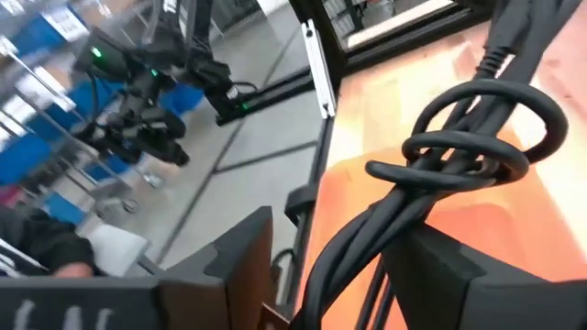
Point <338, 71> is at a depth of 19 inches.
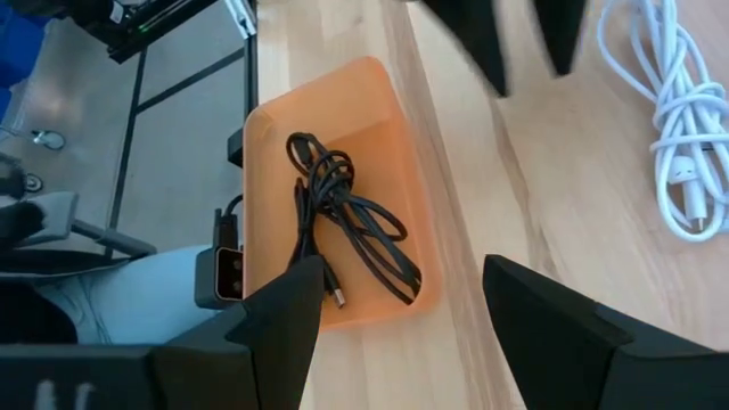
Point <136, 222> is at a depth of 69 inches.
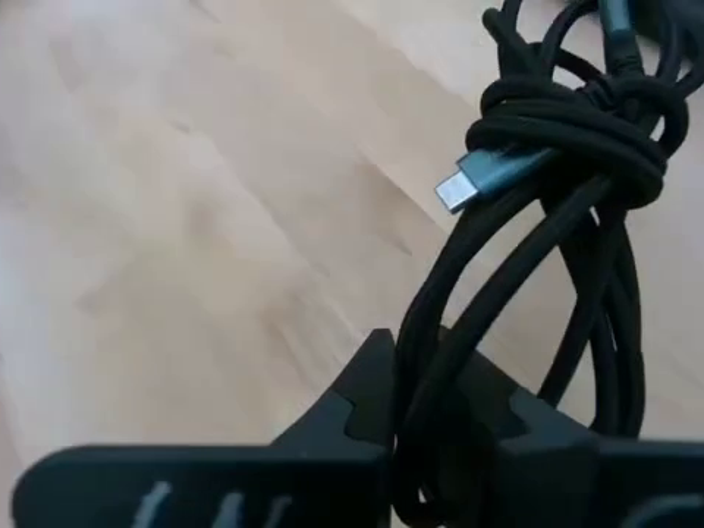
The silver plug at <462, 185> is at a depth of 4 inches.
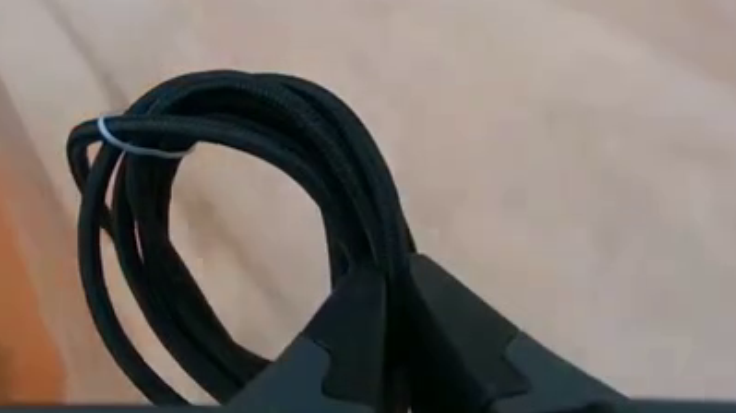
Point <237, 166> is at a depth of 9 inches.
